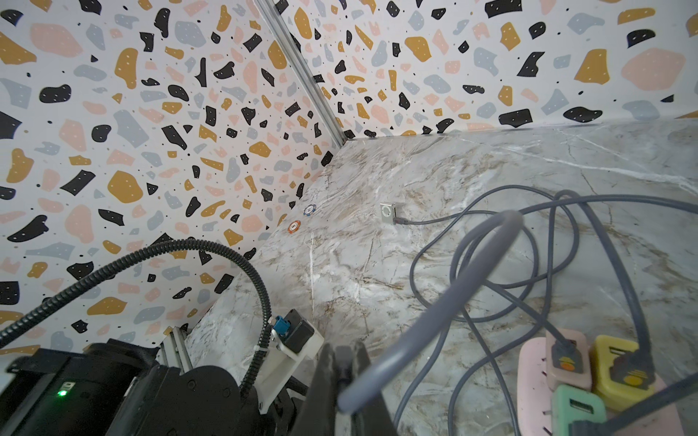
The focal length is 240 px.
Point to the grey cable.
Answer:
(472,264)

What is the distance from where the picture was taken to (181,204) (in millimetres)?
614

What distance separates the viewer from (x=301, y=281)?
51.3cm

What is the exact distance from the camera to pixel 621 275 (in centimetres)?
26.0

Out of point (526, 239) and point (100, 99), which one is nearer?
point (526, 239)

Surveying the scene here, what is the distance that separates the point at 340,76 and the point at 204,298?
0.695 m

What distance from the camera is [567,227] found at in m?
0.326

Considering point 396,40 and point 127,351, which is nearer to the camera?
point 127,351

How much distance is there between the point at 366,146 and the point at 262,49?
1.247 ft

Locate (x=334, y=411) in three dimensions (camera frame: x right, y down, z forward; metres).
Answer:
(-0.002, 0.048, 0.065)

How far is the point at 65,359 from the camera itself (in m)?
0.190

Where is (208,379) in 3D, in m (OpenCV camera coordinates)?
(-0.102, 0.115, 0.185)

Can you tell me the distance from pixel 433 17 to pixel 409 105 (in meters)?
0.186

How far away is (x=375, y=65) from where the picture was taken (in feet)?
1.993

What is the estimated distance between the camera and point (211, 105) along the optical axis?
62.4cm

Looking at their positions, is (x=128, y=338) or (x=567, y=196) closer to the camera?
(x=567, y=196)

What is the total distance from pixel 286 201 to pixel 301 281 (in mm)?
349

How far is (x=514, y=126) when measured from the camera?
51.6 cm
